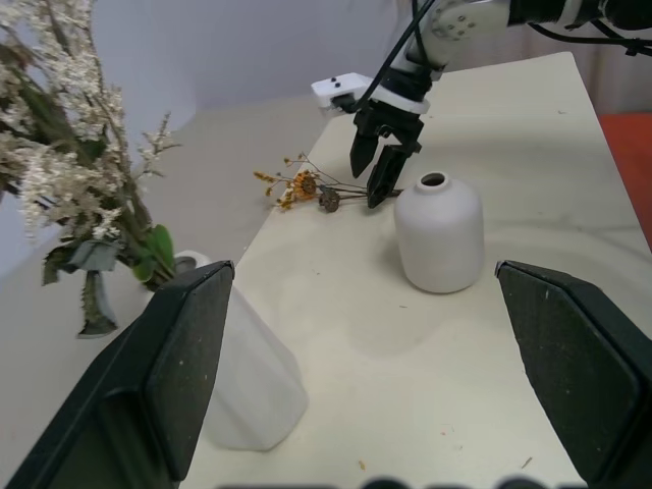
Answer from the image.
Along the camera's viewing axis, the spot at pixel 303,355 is 13.6 inches out.
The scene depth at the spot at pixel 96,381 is 2.4 inches.
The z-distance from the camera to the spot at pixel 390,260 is 15.8 inches.
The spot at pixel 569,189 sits 16.0 inches from the camera.
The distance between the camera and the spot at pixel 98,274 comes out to 7.1 inches.
